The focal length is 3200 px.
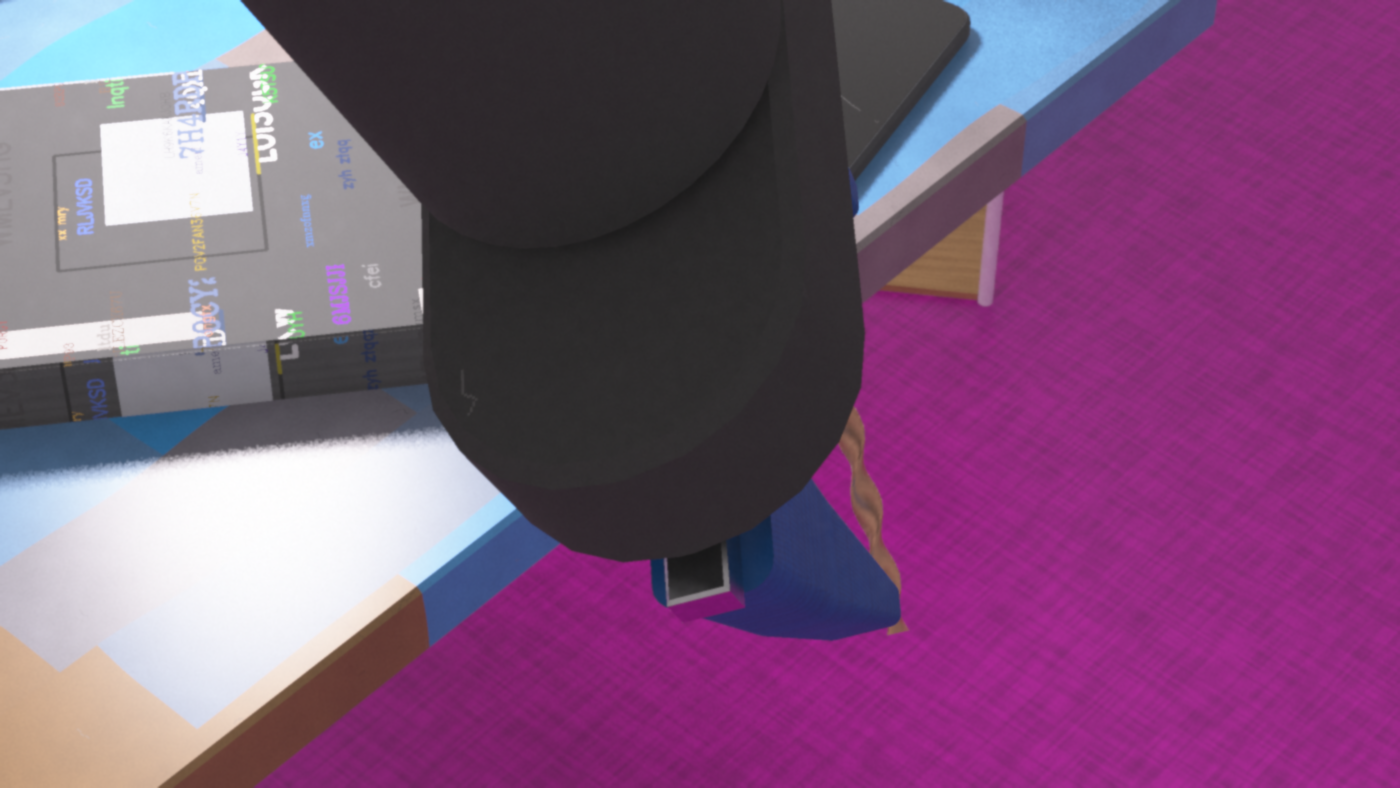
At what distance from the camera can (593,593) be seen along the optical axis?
7.322 feet

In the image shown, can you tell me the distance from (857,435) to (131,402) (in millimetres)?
564

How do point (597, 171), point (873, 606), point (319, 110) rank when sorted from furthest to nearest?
point (319, 110) > point (873, 606) > point (597, 171)

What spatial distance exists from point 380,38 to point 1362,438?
205.5 centimetres

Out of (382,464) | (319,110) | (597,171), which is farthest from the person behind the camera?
(319,110)

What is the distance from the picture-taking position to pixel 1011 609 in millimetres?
2225

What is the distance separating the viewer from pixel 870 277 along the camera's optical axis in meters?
1.093

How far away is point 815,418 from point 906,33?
2.511ft

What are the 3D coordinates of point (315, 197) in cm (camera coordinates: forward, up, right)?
(105.3, 6.5, -12.6)

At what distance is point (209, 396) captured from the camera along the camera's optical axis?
1.015 m

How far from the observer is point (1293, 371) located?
7.869 ft

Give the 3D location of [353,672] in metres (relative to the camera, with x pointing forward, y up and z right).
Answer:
(0.957, -0.083, -0.103)

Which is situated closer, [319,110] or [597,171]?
[597,171]

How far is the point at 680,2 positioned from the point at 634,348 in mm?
43

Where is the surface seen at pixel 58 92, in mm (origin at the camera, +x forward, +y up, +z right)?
(1090, 103, -218)

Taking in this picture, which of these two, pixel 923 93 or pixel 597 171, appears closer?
pixel 597 171

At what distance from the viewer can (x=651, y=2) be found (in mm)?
375

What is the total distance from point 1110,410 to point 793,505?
1966 mm

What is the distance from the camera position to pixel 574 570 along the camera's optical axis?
224.7cm

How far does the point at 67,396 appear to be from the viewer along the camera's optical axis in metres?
1.005

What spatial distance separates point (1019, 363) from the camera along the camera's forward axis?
94.55 inches

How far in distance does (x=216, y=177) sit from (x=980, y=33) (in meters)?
0.286
